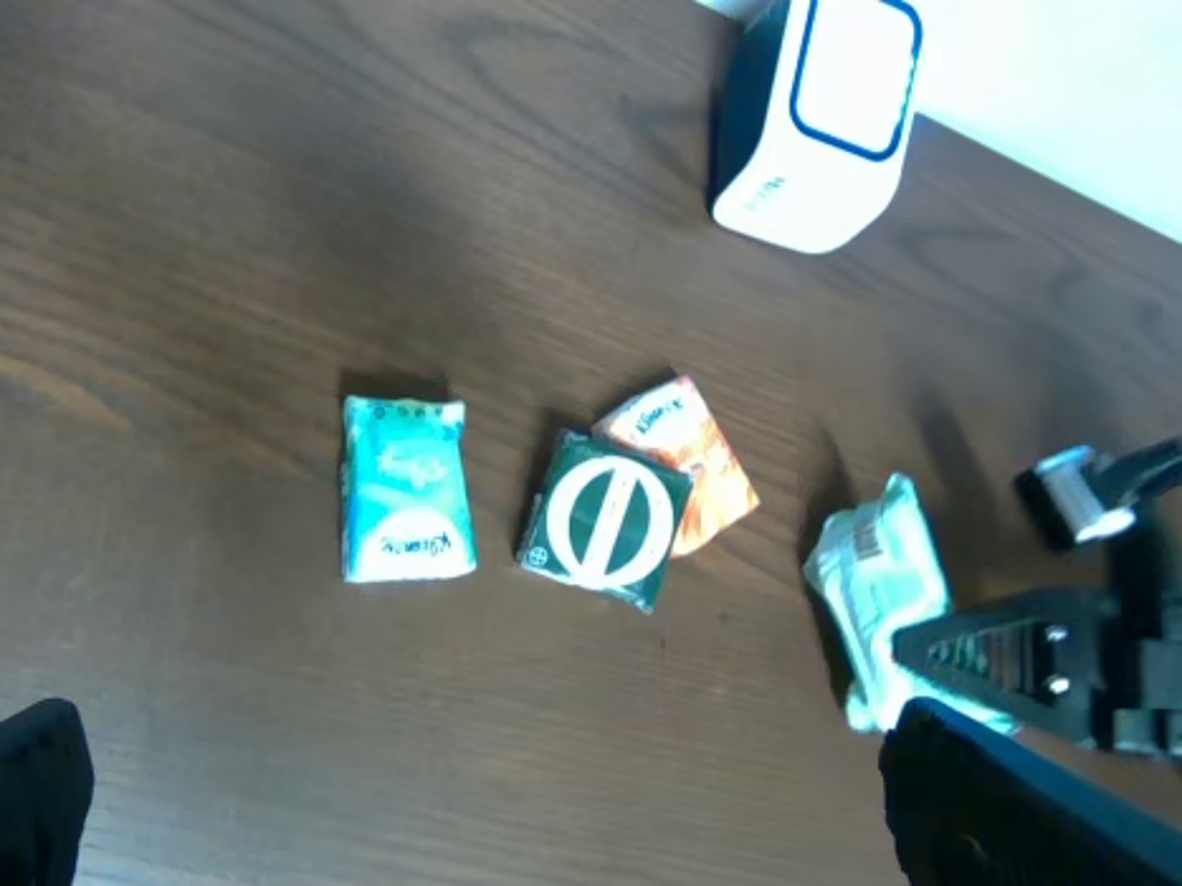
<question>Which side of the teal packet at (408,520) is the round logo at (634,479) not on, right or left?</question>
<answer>Left.</answer>
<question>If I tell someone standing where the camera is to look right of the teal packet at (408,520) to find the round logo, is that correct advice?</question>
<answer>Yes.</answer>
